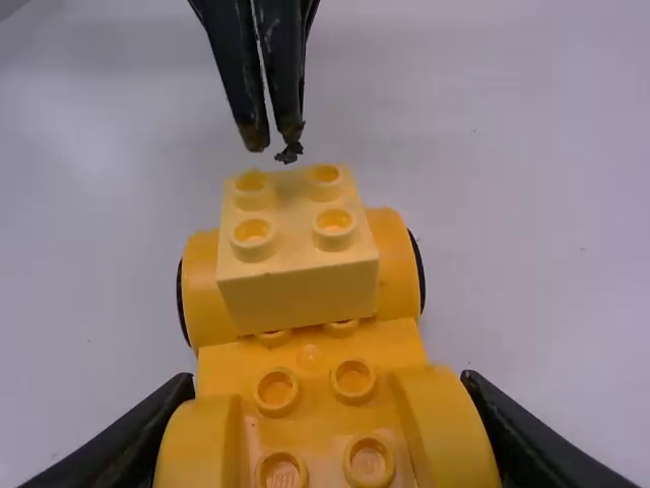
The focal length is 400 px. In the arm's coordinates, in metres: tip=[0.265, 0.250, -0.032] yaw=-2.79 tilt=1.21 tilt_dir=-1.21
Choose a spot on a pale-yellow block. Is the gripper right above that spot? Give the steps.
Pale-yellow block: at (299, 258)
Spot straight below the gripper: (329, 394)
Error right in the picture ≈ -0.006 m
Error up in the picture ≈ 0.016 m
Picture right, in the arm's axes = (cos(yaw), sin(yaw)) = (cos(-2.79), sin(-2.79)) = (-0.939, -0.344)
Picture up, in the arm's axes = (-sin(yaw), cos(yaw)) = (0.344, -0.939)
Move = error right · picture right + error up · picture up = -0.006 · (-0.939, -0.344) + 0.016 · (0.344, -0.939) = (0.011, -0.013) m
Goal = tip + move = (0.265, 0.250) + (0.011, -0.013) = (0.276, 0.237) m
Distance to move = √(0.011² + (-0.013)²) = 0.017 m
Lined up (within 0.02 m)? 0.017 < 0.02, so yes
